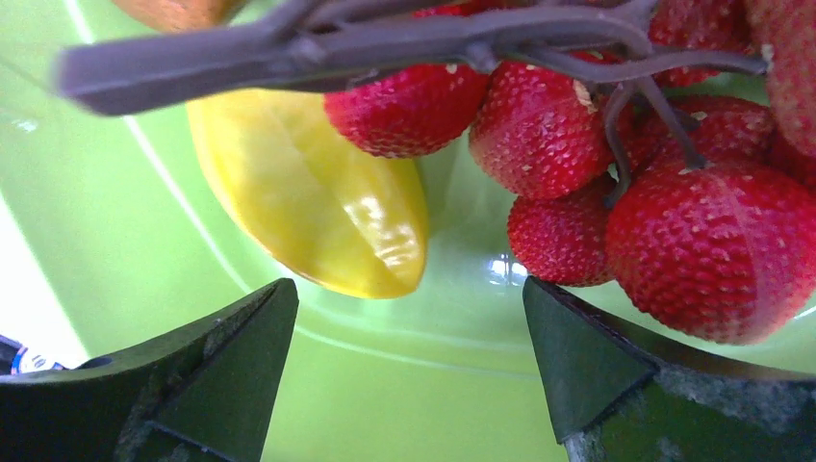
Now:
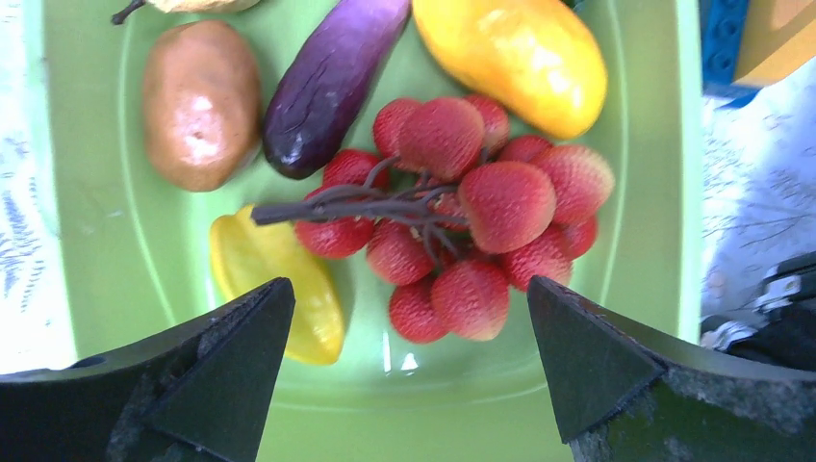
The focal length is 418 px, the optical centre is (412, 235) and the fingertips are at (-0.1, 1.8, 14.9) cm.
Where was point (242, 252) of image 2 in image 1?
[255, 153]
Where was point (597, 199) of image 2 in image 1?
out of view
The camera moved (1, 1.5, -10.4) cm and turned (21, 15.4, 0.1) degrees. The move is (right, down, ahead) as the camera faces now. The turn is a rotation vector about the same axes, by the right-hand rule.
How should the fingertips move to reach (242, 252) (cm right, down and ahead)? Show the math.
Same point in image 1: (255, 153)
Lens distortion: small
Without the rotation = (255, 153) rotated by (-21, -15.4, -0.1) degrees = (109, 309)
Disparity in x = 109 - 242 = -133 px
Pixels from centre = 109 - 412 = -303 px
Depth = (focal length * move right - pixels from centre * move ahead) / disparity = (418 * 1 - (-303) * (-10.4)) / (-133) = (418 - 3151.2) / (-133) = -2733.2 / (-133) = 20.6 cm
Right of the camera = (x - centre x) * depth / focal length = (242 - 412) * 20.6 / 418 = -8.4 cm
Down from the camera = (y - centre y) * depth / focal length = (252 - 235) * 20.6 / 418 = 0.8 cm
From the fingertips = (right, down, depth) - fingertips = (-8.4, 0.8, 20.6) - (-0.1, 1.8, 14.9) = (-8.3, -1.0, 5.7) cm
Between the fingers? no
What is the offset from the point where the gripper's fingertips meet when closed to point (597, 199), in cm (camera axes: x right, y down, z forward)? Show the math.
Same point in image 1: out of view, so can't triangulate
Estimated depth ~ 18.6 cm
Right of the camera = (x - centre x) * depth / focal length = (597 - 412) * 18.6 / 418 = 8.2 cm
Down from the camera = (y - centre y) * depth / focal length = (199 - 235) * 18.6 / 418 = -1.6 cm
From the fingertips = (right, down, depth) - fingertips = (8.2, -1.6, 18.6) - (-0.1, 1.8, 14.9) = (8.3, -3.4, 3.7) cm
Between the fingers? no
